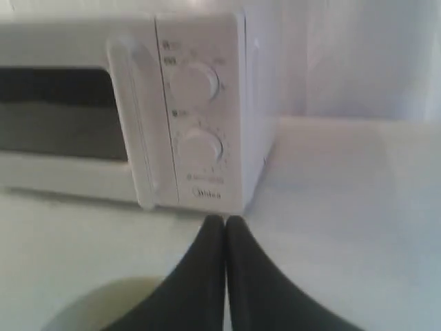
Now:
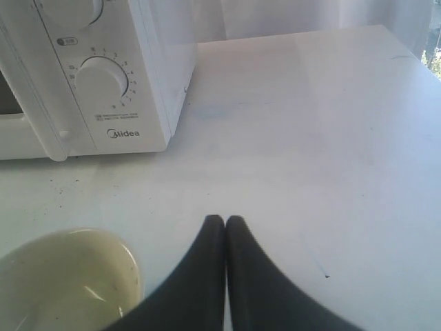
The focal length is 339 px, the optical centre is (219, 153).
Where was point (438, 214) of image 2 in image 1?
out of view
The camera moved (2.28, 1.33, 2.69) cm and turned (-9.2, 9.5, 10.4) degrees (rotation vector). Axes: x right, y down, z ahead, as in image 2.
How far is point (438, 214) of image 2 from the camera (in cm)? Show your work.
In image 1: out of view, so can't triangulate
Depth ~ 25.4 cm
